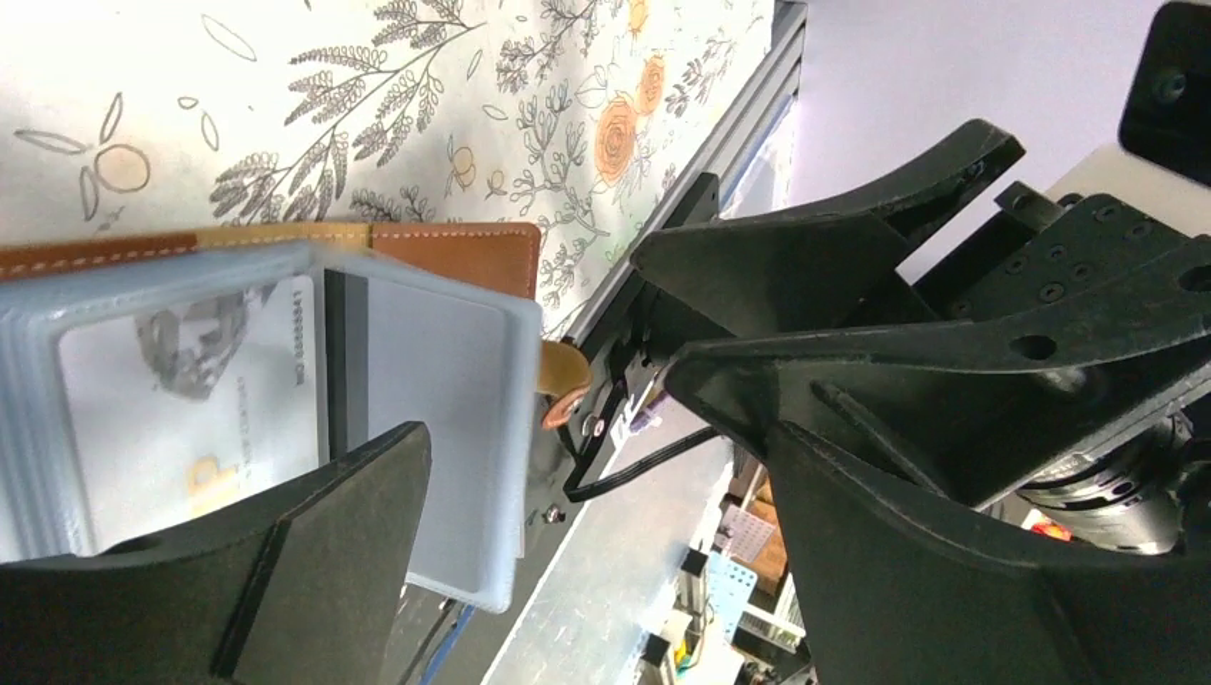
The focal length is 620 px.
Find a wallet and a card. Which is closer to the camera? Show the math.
Wallet: at (497, 263), depth: about 21.0 cm
Card: at (190, 386), depth: about 12.8 cm
Compare the depths: 12.8 < 21.0
Answer: card
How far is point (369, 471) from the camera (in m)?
0.110
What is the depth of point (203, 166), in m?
0.131
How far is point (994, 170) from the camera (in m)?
0.187
